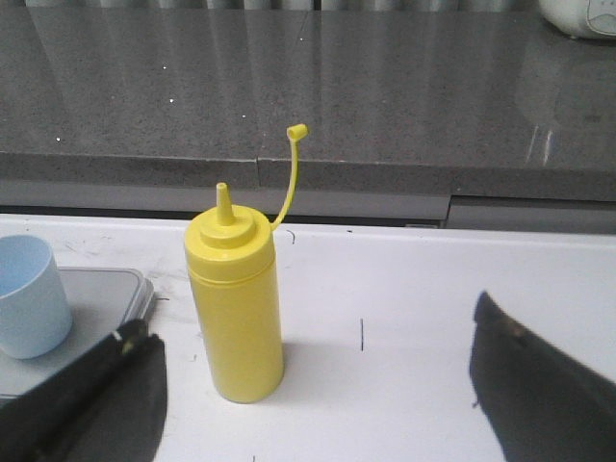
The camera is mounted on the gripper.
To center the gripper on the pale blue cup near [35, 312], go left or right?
Left.
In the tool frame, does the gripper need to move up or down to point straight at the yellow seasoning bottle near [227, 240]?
Down.
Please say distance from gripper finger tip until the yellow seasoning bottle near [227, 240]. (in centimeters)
Around 19.7 cm.
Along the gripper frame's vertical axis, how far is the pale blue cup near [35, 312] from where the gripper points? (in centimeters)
11.9 cm down.
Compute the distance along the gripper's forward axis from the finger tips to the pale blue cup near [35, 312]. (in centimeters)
Around 21.0 cm.
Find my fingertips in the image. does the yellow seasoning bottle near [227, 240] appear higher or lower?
Higher.
